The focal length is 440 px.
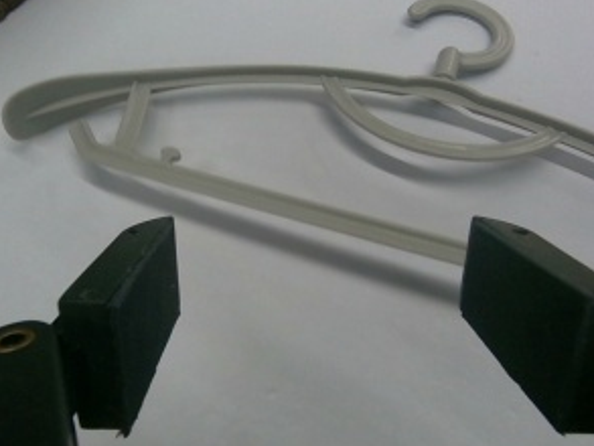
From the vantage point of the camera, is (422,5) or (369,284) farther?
(422,5)

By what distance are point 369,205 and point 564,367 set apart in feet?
0.49

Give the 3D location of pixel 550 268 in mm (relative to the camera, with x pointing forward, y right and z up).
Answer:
(78, 44, -8)

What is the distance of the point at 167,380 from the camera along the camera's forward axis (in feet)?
0.60

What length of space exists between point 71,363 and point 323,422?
0.13 metres

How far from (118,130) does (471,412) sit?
217mm

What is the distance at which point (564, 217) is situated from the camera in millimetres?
215

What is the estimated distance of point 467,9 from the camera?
276mm

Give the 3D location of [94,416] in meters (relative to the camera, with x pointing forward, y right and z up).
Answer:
(0.069, -0.033, -0.031)

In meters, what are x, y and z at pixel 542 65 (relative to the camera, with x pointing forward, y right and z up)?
(0.258, 0.141, 0.090)

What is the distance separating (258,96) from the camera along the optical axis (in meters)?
0.25

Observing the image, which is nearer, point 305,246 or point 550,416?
point 550,416

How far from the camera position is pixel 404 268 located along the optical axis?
0.669 feet

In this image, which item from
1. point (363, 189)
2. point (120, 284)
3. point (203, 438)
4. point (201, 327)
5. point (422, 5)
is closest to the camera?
point (120, 284)

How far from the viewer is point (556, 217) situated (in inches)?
8.46

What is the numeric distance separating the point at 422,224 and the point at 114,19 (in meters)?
0.24

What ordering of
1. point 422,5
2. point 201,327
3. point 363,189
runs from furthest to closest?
point 422,5, point 363,189, point 201,327

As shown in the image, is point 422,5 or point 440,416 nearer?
point 440,416

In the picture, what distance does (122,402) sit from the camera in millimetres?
69

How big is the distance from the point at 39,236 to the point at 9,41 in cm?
15.1

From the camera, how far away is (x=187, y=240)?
0.21 meters

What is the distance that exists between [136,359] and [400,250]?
0.15m

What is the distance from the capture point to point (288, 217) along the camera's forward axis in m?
0.22
